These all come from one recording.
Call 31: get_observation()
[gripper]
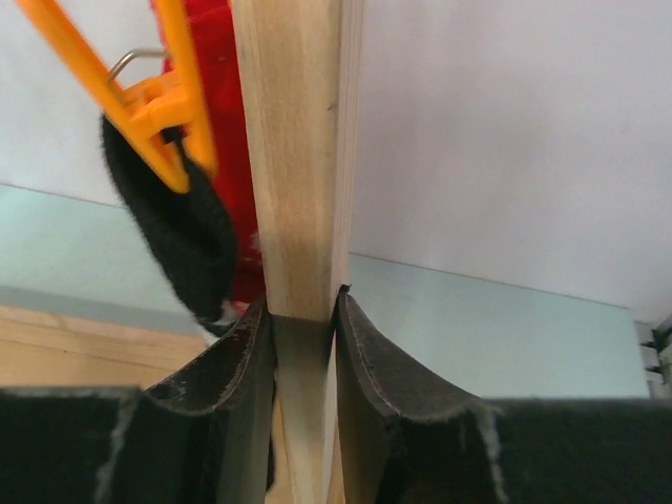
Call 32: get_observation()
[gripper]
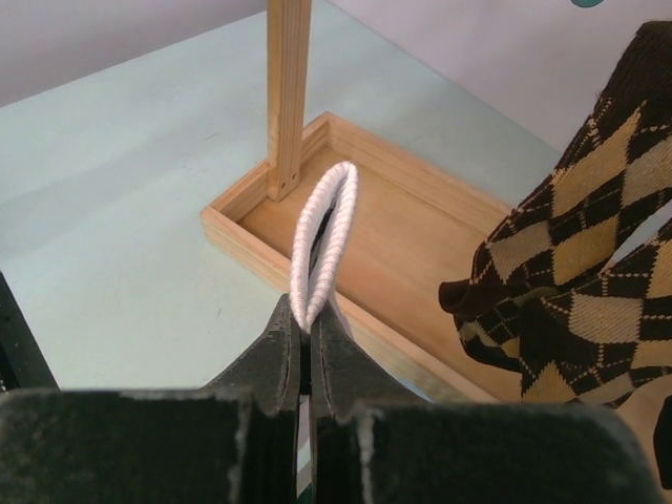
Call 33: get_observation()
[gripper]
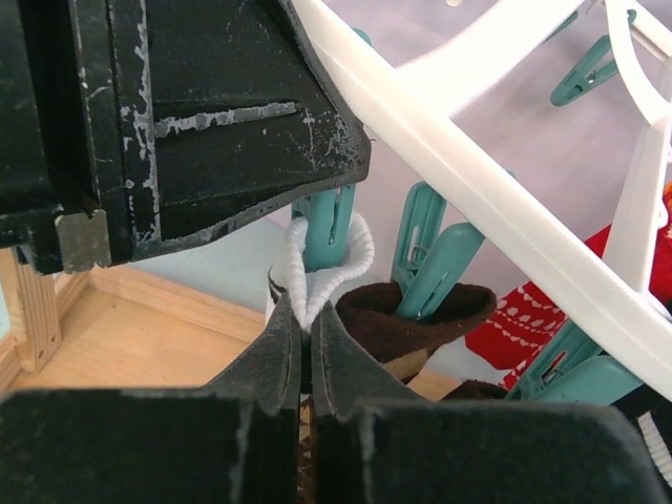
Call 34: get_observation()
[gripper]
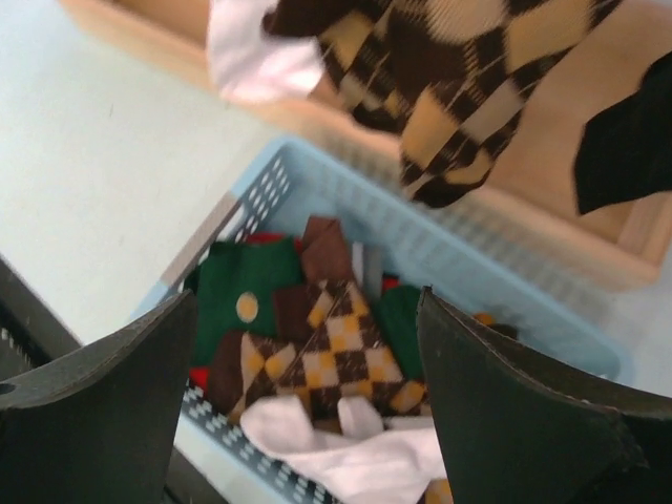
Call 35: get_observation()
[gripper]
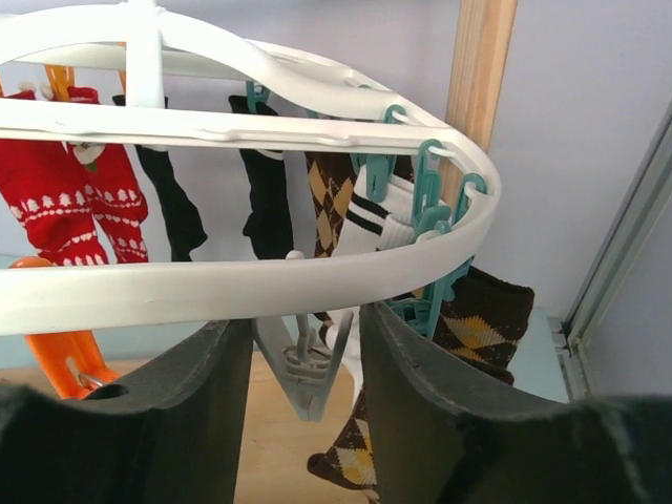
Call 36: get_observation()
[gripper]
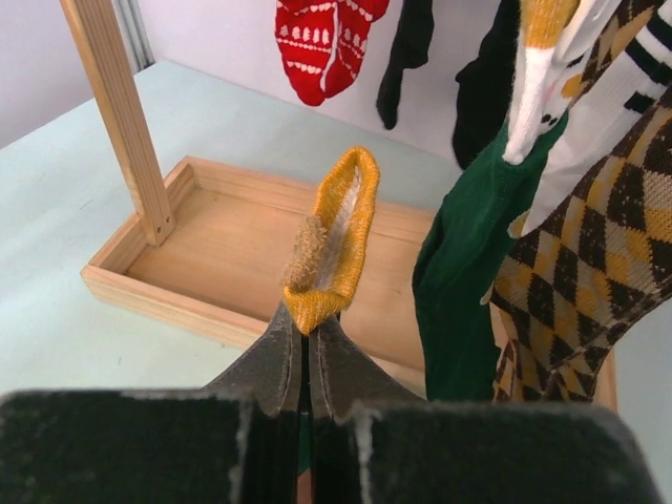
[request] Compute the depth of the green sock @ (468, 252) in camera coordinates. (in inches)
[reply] 7.5 in
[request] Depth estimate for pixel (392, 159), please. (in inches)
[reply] 29.0 in
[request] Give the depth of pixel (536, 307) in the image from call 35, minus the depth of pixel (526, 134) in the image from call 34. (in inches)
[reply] 11.8 in
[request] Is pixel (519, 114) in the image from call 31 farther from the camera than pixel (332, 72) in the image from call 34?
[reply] Yes
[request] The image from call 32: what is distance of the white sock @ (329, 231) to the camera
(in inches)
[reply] 5.5 in
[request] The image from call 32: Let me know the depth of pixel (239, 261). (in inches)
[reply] 20.5 in
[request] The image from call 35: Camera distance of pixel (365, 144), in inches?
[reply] 9.5 in
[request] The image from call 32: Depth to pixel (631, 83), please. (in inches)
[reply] 5.9 in
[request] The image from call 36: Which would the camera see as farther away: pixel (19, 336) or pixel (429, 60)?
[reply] Pixel (429, 60)
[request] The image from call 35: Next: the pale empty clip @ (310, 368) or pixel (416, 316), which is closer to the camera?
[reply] The pale empty clip @ (310, 368)
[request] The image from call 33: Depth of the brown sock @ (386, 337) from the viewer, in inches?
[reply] 6.2 in
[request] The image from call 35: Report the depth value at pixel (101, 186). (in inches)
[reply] 17.8 in
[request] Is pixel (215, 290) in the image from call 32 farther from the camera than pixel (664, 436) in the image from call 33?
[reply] Yes
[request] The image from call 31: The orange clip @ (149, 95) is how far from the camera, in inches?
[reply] 4.0 in
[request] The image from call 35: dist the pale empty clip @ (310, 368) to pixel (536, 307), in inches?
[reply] 26.0 in
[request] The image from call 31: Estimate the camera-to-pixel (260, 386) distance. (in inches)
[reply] 3.9 in
